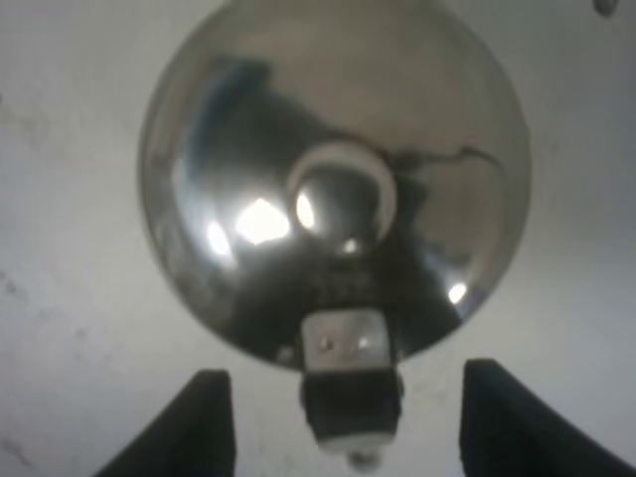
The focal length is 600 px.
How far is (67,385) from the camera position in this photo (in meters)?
0.216

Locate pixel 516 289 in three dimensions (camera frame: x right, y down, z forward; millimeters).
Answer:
(68, 17, 212)

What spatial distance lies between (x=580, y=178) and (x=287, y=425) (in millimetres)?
133

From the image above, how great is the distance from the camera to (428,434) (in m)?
0.221

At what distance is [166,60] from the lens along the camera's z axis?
7.68 inches

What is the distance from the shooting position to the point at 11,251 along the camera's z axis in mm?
206

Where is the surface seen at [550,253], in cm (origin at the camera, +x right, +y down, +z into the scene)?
(7.9, 0.5, 21.0)

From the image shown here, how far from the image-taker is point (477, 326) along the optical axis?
214 millimetres

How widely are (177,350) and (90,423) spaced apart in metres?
0.042

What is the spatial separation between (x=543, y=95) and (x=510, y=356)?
0.296ft

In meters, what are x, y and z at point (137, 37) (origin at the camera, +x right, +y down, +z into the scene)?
(-0.058, -0.064, 0.194)

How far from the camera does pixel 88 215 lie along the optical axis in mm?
204

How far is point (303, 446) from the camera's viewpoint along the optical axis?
22.1 cm

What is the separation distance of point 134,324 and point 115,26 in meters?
0.099

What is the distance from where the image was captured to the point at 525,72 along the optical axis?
199 mm

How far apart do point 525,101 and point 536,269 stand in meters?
0.057

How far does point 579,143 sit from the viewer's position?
0.667ft

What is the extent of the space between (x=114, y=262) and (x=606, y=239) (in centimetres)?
16.8
